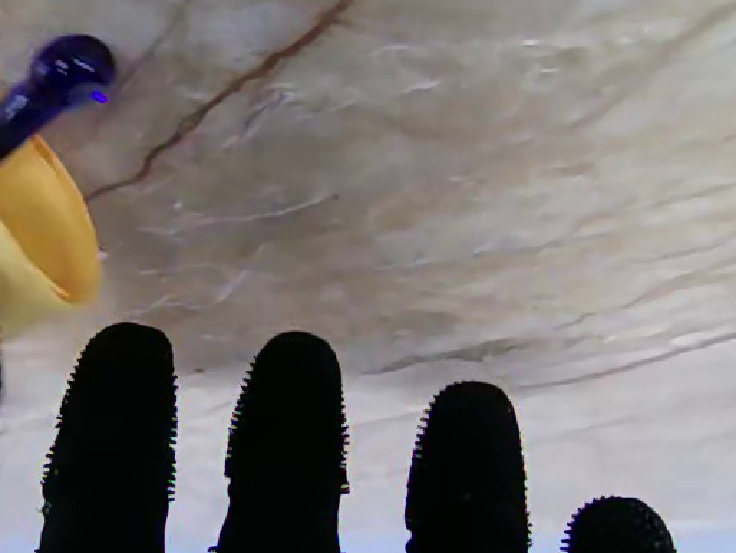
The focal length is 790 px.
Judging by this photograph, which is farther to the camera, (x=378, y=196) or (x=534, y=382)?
(x=534, y=382)

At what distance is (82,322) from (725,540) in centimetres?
32.3

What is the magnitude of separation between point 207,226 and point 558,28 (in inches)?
2.50

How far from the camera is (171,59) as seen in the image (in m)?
0.10

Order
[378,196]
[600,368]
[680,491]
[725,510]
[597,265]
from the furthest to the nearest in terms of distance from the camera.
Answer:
[725,510], [680,491], [600,368], [597,265], [378,196]

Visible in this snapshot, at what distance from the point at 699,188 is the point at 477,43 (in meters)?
0.05

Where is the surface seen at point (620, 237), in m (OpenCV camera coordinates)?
(0.040, -0.006, 0.139)

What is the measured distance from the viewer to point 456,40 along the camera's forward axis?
98mm

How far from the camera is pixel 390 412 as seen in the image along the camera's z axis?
0.22 meters

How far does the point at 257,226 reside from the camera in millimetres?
134

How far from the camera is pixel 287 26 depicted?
0.10 meters

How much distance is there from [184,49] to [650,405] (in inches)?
6.47

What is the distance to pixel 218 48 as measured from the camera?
3.80 inches

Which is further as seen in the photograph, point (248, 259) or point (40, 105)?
point (248, 259)

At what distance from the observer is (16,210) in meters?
0.10

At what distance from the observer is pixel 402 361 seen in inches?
7.44

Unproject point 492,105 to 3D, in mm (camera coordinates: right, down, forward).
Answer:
(15, -22, 108)

